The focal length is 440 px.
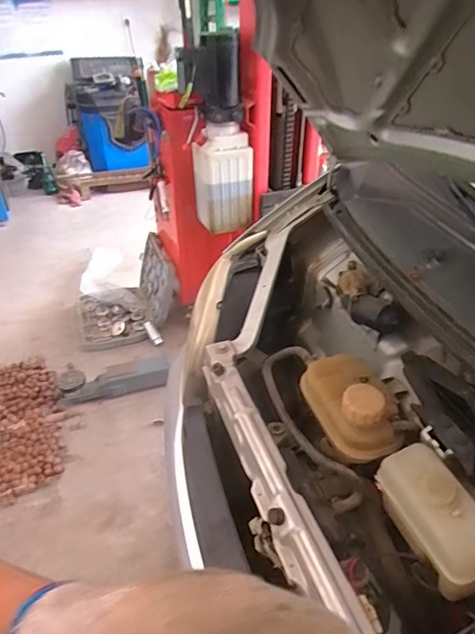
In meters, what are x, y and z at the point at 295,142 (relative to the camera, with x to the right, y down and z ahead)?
(0.234, -0.703, 1.791)

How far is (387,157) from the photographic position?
3.231 ft

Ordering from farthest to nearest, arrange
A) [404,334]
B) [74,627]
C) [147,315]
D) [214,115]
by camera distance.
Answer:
[147,315] > [214,115] > [404,334] > [74,627]

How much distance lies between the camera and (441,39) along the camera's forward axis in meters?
0.523

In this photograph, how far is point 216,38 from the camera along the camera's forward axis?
1.502 m

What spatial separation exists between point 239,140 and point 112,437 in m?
1.293

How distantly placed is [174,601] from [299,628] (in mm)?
49

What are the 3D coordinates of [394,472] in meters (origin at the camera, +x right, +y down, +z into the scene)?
(0.221, 0.219, 0.625)

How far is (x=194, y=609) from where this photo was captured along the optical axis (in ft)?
0.562

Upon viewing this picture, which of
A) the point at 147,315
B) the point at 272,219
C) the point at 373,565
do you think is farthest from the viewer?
the point at 147,315

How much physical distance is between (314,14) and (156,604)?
78.9 cm

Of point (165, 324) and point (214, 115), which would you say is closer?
point (214, 115)

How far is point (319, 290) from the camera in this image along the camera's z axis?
1.107 meters

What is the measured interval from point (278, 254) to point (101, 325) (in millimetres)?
1502

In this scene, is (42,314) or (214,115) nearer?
(214,115)

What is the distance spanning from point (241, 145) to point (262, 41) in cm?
88.3

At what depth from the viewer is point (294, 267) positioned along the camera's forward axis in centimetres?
121.1

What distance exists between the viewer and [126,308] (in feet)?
7.787

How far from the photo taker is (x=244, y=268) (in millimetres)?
1104

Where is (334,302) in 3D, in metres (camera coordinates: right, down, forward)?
(0.225, -0.033, 1.032)

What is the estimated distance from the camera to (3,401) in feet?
6.341

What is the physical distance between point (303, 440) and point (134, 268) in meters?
2.279
